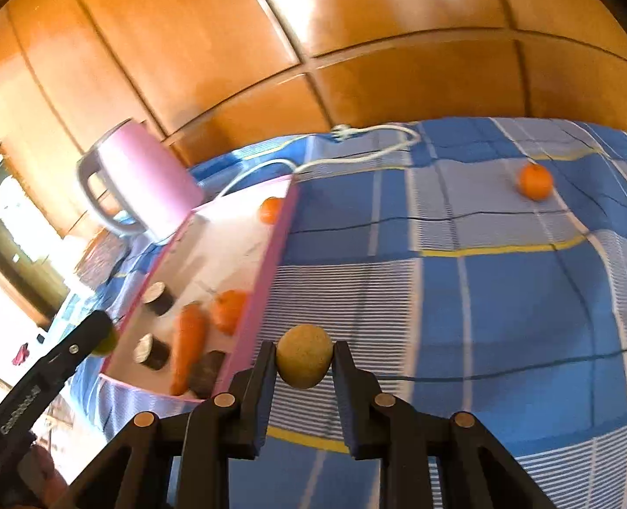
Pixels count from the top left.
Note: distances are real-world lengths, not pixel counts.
The point at (231, 268) and the point at (277, 247): distance?

6.8 cm.

Which lies at the greater depth: the point at (525, 337) or the point at (89, 165)?

The point at (89, 165).

Estimate depth: the point at (351, 58).

36.8 cm.

